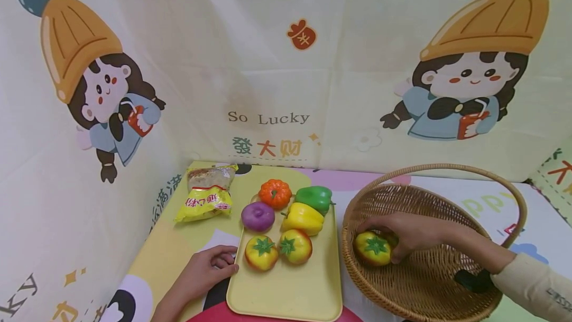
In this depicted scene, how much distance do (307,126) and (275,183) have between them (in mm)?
188

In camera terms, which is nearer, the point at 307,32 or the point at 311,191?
the point at 307,32

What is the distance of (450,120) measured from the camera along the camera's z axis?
584mm

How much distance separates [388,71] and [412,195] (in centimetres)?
30.8

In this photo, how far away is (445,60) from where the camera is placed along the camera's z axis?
0.500 meters

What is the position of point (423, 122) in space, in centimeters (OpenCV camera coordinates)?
(33.1, -10.4, 60.0)

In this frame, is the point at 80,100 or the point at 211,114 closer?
the point at 80,100

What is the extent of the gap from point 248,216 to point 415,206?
0.378 m

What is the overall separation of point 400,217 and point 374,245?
0.085 meters

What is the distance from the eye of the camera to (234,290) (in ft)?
1.579

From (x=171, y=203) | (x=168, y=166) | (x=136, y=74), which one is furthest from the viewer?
(x=168, y=166)

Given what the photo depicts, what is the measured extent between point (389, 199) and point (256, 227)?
1.030 feet

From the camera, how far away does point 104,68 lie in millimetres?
463

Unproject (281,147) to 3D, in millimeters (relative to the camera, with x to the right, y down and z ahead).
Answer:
(-13, -44, 692)

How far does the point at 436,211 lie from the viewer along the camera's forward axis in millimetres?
543

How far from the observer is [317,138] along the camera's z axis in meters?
0.678

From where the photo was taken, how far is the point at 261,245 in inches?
19.55

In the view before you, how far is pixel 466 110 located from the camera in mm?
564

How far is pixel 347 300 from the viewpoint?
18.82 inches

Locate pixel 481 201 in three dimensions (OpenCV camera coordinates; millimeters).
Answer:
(510, 117, 654)

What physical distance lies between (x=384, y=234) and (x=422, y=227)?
11.8 cm

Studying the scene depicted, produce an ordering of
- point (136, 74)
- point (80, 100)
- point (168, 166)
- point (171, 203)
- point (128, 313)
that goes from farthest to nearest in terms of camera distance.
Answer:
point (168, 166) > point (171, 203) > point (136, 74) > point (128, 313) > point (80, 100)
